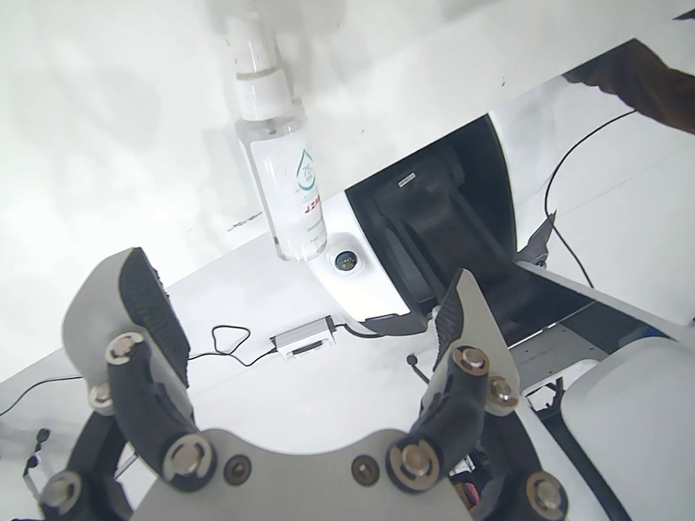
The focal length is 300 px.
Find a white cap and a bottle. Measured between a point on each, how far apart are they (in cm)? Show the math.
White cap: pixel (261, 87), depth ≈ 14.2 cm
Bottle: pixel (269, 126), depth ≈ 15.2 cm
Offset across the image ≈ 1.5 cm
Depth offset = 15.2 - 14.2 = 1.0 cm
Straight-line distance = √(offset across the image² + depth offset²) = √(1.5² + 1.0²) = 1.8 cm
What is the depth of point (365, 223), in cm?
62.6
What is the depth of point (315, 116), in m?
0.186
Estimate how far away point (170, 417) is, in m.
0.069
